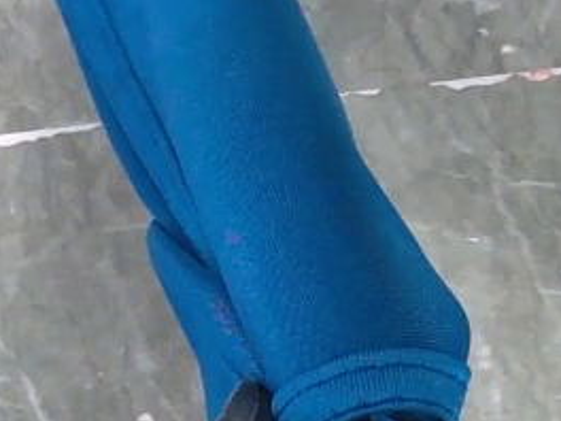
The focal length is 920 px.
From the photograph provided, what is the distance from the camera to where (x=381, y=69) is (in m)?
0.293

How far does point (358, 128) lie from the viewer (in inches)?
11.56

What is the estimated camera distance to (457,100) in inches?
11.23

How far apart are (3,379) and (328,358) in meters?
0.229

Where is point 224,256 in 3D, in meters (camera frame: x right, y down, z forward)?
(-0.009, 0.008, 0.148)

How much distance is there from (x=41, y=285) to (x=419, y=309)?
21.7cm

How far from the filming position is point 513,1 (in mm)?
282

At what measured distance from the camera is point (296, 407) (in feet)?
0.401

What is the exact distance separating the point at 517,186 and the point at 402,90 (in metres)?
0.047

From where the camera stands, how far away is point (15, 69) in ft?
1.097

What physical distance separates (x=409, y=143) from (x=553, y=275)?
0.061 meters

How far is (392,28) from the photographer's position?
0.293m

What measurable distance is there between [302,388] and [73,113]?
221mm

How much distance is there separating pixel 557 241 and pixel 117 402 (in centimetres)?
15.6

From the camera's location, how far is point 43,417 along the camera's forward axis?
32.3 centimetres

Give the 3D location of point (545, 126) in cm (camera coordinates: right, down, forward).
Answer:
(8.1, -2.5, 27.6)

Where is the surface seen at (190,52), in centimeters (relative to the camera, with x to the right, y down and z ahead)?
(-1.6, -2.8, 17.2)

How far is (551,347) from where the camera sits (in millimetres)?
271
